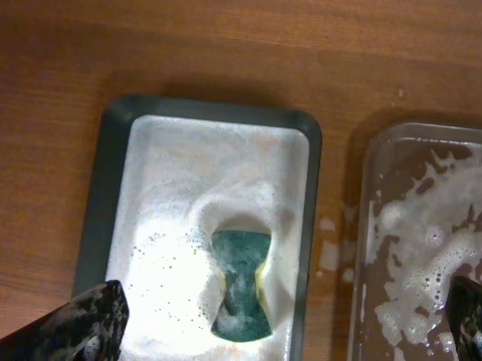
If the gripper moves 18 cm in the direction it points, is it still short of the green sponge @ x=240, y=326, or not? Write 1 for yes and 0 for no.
0
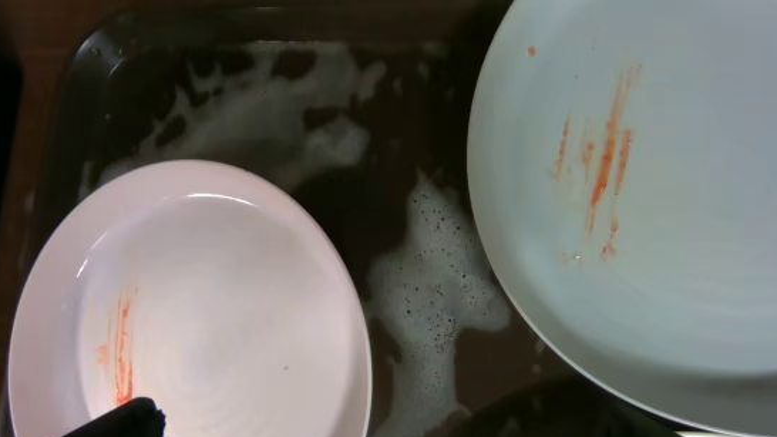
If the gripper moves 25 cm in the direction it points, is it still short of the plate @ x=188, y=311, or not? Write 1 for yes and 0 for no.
0
